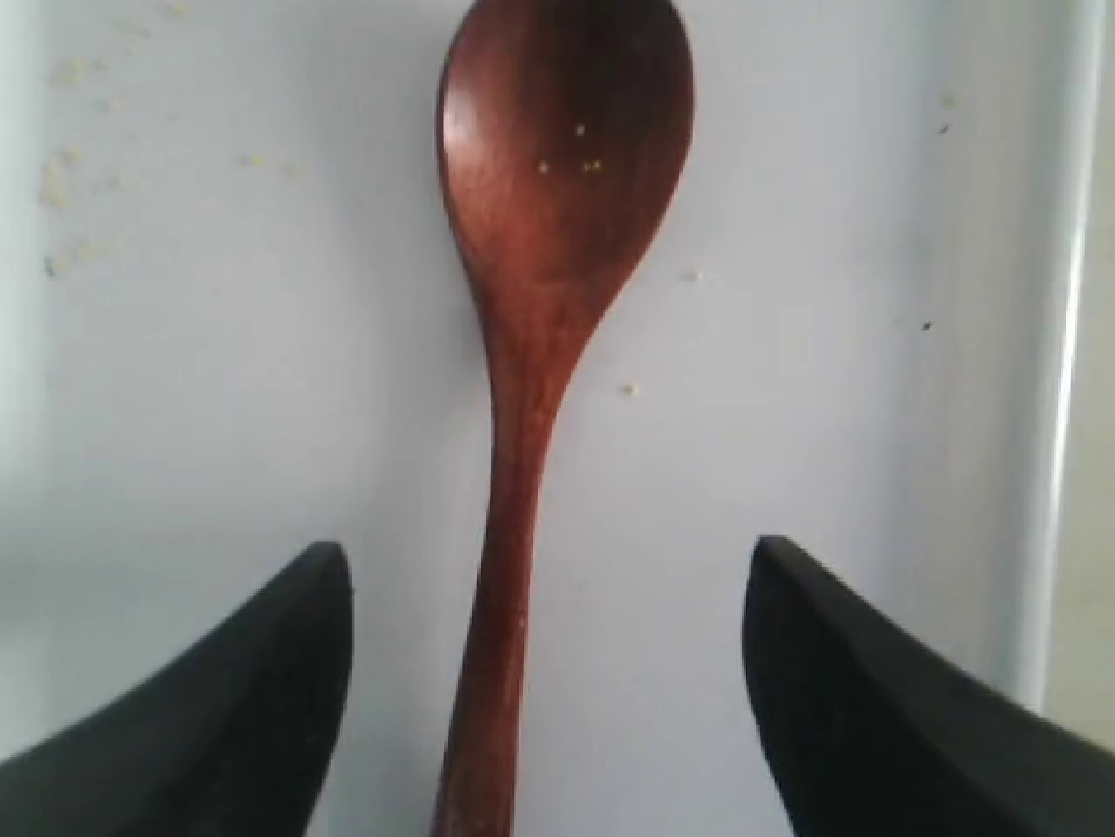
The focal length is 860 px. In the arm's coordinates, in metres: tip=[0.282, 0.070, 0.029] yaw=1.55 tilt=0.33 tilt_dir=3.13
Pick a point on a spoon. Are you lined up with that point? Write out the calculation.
Spoon: pixel (567, 95)
Spot straight below the gripper: (547, 545)
Gap right in the picture ≈ 0.001 m
Gap up in the picture ≈ 0.080 m
Picture right, in the arm's axes = (cos(yaw), sin(yaw)) = (cos(1.55), sin(1.55)) = (0.021, 1.000)
Picture up, in the arm's axes = (-sin(yaw), cos(yaw)) = (-1.000, 0.021)
Move = gap right × picture right + gap up × picture up = 0.001 × (0.021, 1.000) + 0.080 × (-1.000, 0.021) = (-0.080, 0.003) m
Goal = tip + move = (0.282, 0.070) + (-0.080, 0.003) = (0.202, 0.073) m
Distance to move = √((-0.080)² + 0.003²) = 0.080 m
Lined up (within 0.02 m)? 0.080 ≥ 0.02, so no
